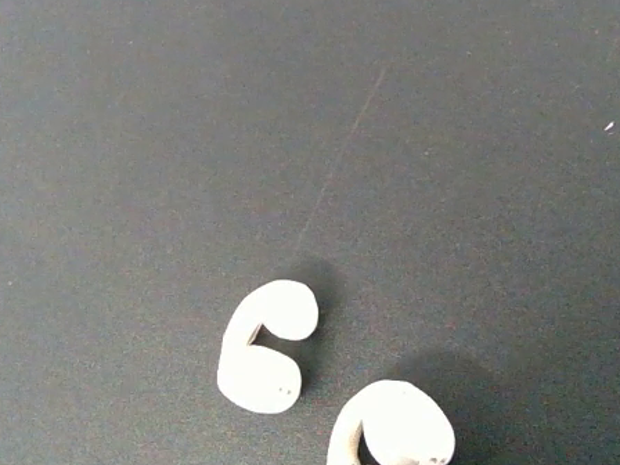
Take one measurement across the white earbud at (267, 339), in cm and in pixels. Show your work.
Physical span ≈ 2.8 cm
Endpoints: (250, 409), (283, 279)
Span in pixels = √((283 - 250)² + (409 - 279)²) = 134 px
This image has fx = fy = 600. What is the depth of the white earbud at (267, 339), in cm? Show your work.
Depth = focal length · physical span / span in pixels = 600 · 2.8 / 134 = 12.5 cm
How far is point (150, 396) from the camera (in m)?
0.146
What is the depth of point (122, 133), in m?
0.180
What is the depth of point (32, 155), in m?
0.197
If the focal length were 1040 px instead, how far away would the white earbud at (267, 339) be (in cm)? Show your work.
Depth = focal length · physical span / span in pixels = 1040 · 2.8 / 134 = 21.7 cm
